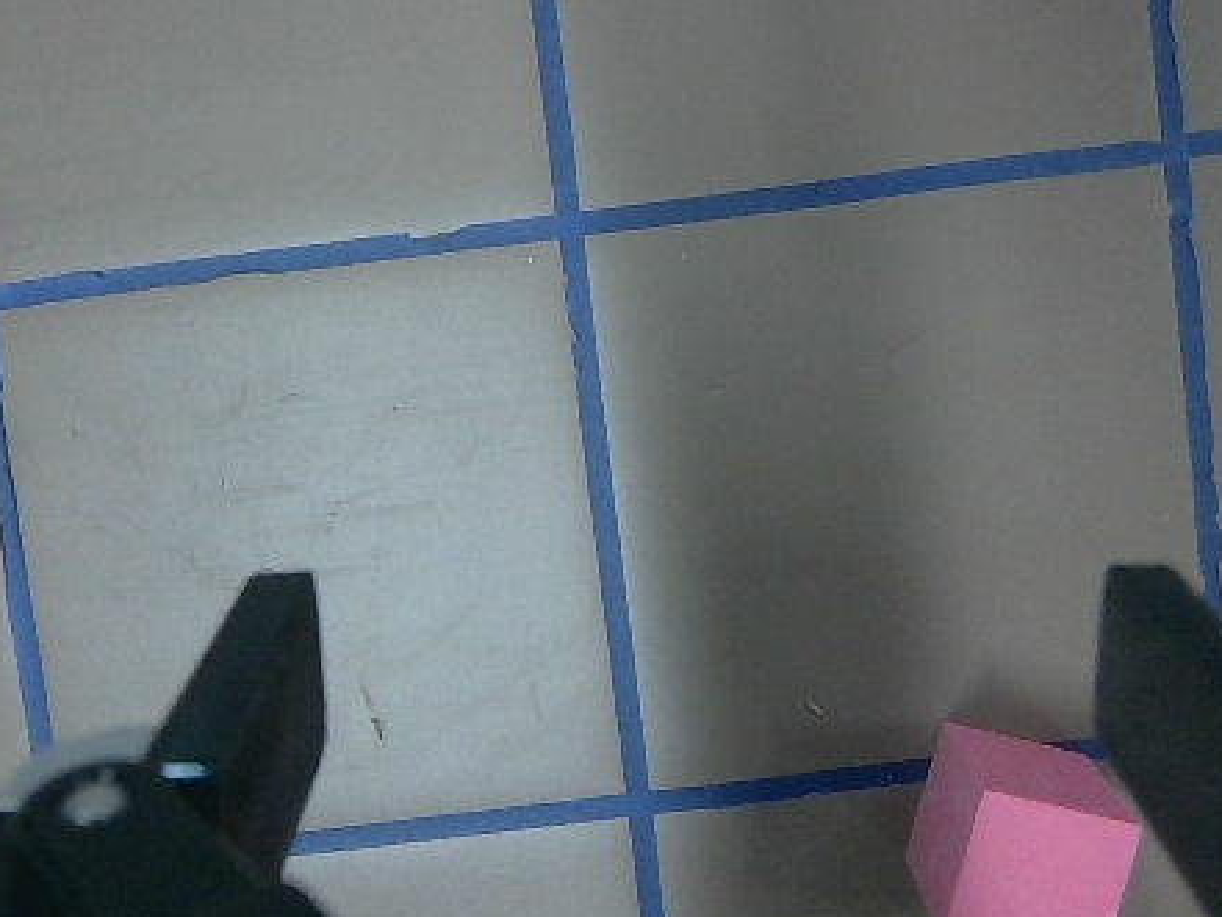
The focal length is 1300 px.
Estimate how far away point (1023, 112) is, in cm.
50.5
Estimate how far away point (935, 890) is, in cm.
48.4
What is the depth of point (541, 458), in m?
0.52
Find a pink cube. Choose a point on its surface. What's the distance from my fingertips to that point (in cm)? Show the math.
Where the fingertips would meet: at (708, 595), depth ≈ 15.9 cm
Pink cube: at (1021, 854), depth ≈ 46.4 cm
Ahead = object depth − fingertip depth = 46.4 − 15.9 = 30.5 cm
Right of the fingertips ≈ 13.4 cm
Down from the fingertips ≈ 16.7 cm
Total distance = √(ahead² + right² + down²) = √(30.5² + 13.4² + 16.7²) = 37.3 cm
